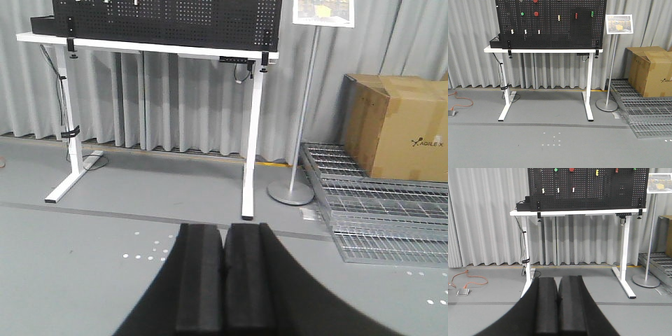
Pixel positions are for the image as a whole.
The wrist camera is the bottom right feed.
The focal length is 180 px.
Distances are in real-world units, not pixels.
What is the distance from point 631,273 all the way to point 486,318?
5.460 ft

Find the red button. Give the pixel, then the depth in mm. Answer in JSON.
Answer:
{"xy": [572, 169], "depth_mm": 1449}

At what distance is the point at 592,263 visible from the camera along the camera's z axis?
2.504m

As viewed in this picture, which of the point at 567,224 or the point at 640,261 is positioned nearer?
the point at 567,224

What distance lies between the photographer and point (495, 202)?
2263 millimetres

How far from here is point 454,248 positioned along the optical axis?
93.44 inches

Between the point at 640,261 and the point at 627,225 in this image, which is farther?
the point at 640,261

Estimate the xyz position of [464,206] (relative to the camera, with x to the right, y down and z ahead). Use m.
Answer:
(-1.173, -0.559, 2.245)

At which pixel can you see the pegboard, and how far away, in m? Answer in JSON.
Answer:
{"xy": [592, 192], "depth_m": 1.523}

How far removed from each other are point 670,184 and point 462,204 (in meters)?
2.292

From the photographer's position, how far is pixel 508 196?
226.2cm

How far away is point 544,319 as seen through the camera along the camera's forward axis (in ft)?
0.274

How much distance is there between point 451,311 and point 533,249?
1149 mm

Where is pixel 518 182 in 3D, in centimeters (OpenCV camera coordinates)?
(-49.9, -84.8, 219.1)

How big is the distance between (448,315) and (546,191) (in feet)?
4.375

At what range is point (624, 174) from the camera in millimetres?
1479

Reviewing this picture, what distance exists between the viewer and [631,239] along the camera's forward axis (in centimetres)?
238.1

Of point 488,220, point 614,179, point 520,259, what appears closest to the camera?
point 614,179

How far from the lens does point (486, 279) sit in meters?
2.173
